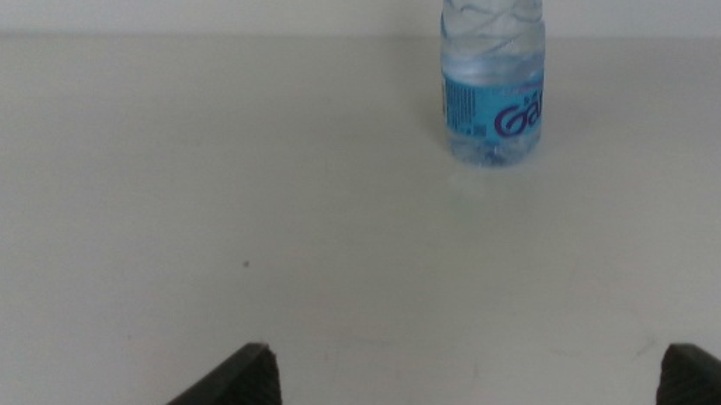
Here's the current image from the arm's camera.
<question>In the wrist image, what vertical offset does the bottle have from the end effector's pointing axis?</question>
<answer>2.0 cm up</answer>
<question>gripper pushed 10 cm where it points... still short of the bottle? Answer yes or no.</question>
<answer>yes</answer>
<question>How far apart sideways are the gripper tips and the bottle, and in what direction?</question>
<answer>2.7 cm right</answer>
